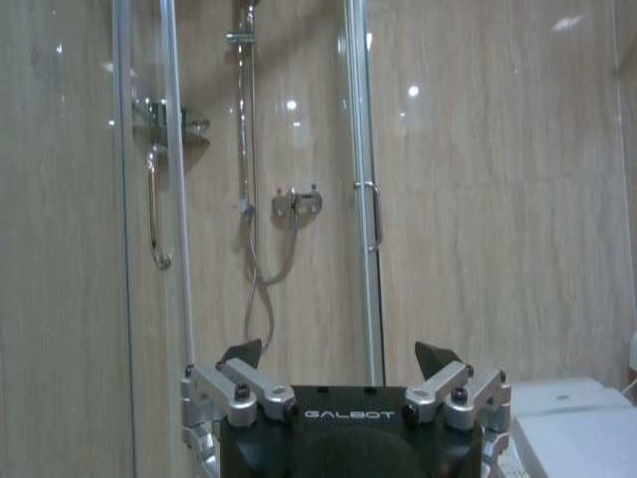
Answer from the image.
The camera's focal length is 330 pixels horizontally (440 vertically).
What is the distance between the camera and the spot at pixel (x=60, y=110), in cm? 77.4 centimeters or so.
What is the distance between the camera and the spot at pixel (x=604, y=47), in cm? 139.6 centimeters or so.
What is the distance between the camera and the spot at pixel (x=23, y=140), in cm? 68.4 centimeters or so.
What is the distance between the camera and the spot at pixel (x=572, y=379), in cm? 132.9 centimeters or so.
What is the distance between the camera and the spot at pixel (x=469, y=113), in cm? 139.1 centimeters or so.
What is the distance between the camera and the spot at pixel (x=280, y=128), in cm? 138.7 centimeters or so.
